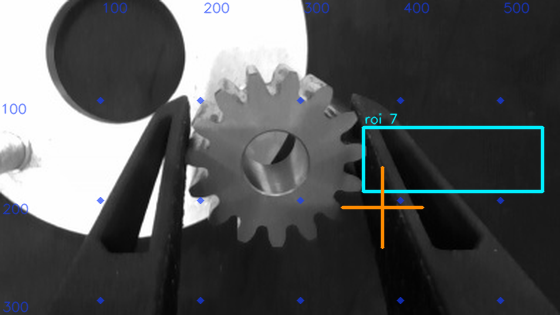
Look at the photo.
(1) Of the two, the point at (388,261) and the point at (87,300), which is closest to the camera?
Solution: the point at (87,300)
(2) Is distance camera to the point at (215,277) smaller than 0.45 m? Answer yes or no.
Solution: yes
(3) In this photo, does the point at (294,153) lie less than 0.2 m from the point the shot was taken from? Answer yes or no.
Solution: yes
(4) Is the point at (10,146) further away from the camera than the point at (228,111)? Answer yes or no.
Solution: yes
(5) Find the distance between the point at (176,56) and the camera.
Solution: 0.167 m
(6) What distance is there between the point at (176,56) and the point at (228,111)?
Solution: 0.075 m
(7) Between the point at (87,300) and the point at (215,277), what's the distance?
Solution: 0.120 m
